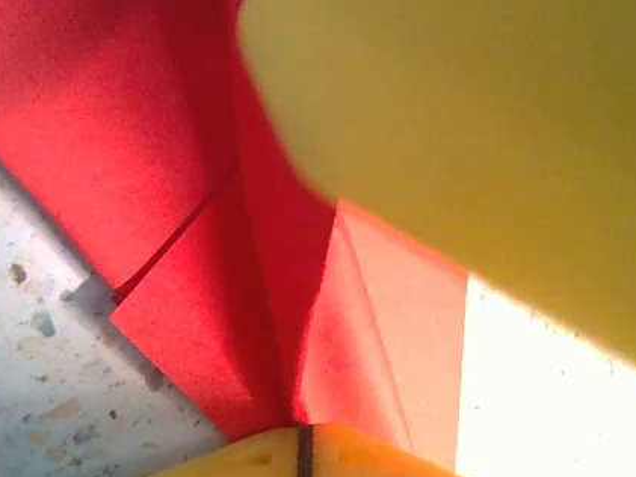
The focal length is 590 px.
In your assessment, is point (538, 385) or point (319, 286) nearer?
point (319, 286)

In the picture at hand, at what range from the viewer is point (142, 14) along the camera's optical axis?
75mm

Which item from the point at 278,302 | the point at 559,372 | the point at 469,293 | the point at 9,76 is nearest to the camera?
the point at 9,76

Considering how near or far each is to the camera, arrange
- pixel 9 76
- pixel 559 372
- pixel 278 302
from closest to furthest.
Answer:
pixel 9 76 < pixel 278 302 < pixel 559 372

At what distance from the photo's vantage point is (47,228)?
0.232 feet

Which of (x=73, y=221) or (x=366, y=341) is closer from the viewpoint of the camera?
(x=73, y=221)

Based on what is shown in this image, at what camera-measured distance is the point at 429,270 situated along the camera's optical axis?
11.0 cm

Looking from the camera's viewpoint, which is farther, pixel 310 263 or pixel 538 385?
pixel 538 385

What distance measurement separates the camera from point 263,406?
0.09 metres

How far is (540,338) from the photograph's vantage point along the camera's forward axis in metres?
0.13

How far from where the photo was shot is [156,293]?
0.08 meters

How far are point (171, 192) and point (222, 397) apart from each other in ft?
0.10

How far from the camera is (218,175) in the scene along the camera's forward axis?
0.270 ft

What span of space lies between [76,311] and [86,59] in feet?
0.10

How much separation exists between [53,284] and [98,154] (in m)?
0.02

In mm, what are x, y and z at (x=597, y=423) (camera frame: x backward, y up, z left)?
(-150, -47, -71)

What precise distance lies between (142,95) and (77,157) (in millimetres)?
12

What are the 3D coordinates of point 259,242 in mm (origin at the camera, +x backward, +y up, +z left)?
(-86, -1, 9)

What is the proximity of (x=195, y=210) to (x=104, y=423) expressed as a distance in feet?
0.10

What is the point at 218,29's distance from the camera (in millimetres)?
82

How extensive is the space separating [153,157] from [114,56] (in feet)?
0.04

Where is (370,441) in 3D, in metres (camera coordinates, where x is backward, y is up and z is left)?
(-0.082, -0.028, -0.007)

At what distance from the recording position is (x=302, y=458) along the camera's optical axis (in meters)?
0.08
